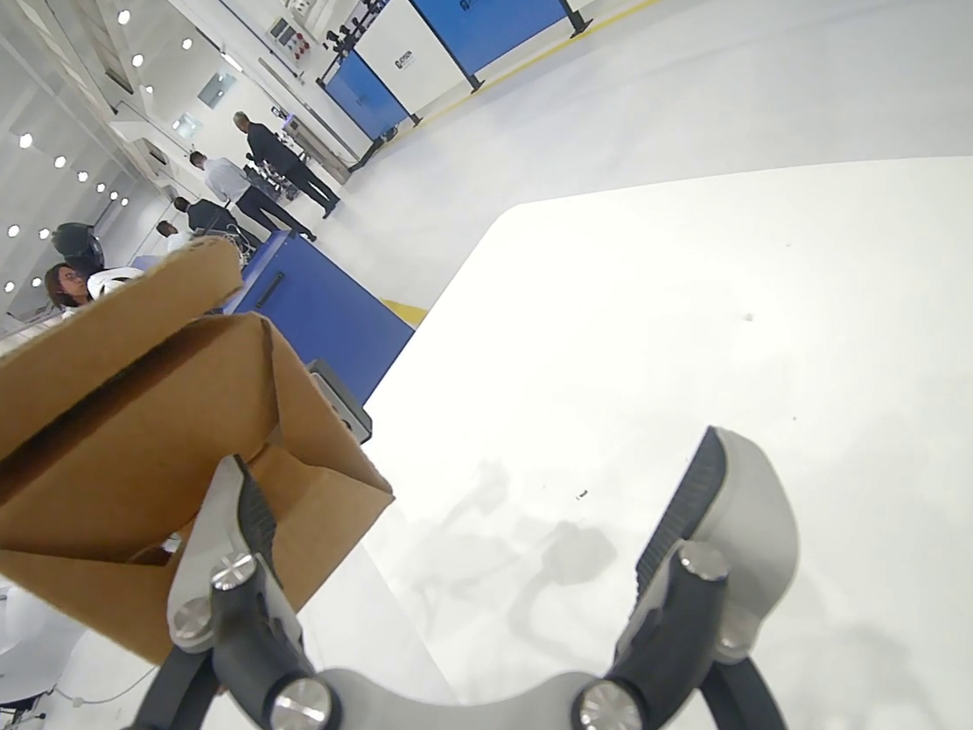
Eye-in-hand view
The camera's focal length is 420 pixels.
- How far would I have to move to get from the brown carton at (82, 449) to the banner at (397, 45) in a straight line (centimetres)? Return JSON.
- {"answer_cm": 556.4}
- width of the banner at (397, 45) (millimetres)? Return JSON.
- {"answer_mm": 930}
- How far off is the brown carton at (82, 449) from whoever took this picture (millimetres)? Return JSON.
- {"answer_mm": 98}
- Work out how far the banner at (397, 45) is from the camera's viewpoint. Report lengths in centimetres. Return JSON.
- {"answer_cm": 407.7}
